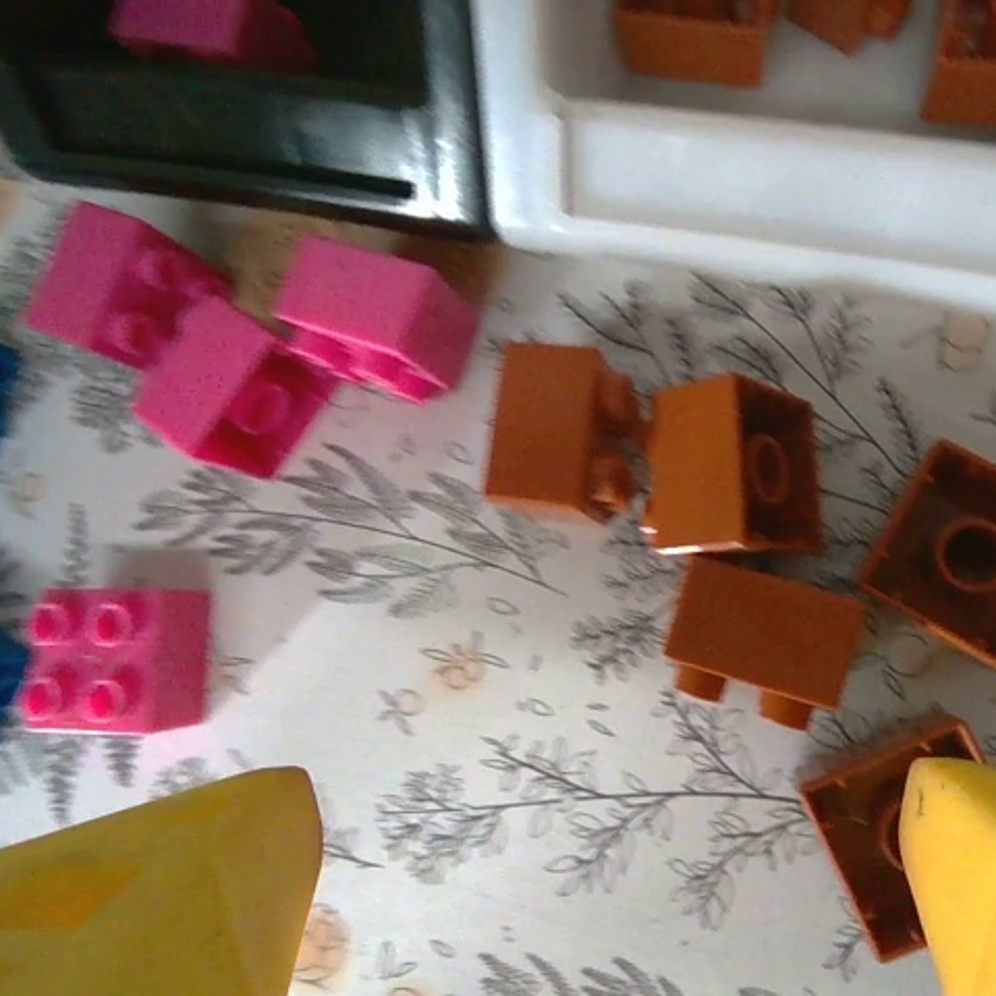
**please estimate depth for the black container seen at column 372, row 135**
It's 15.9 centimeters away.

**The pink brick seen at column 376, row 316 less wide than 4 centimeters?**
Yep.

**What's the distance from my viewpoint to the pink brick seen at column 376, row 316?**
About 16.3 centimeters from the camera.

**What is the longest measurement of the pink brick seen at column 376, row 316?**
Roughly 4.2 centimeters.

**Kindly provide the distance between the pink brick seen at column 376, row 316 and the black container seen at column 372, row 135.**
Just about 3.5 centimeters.

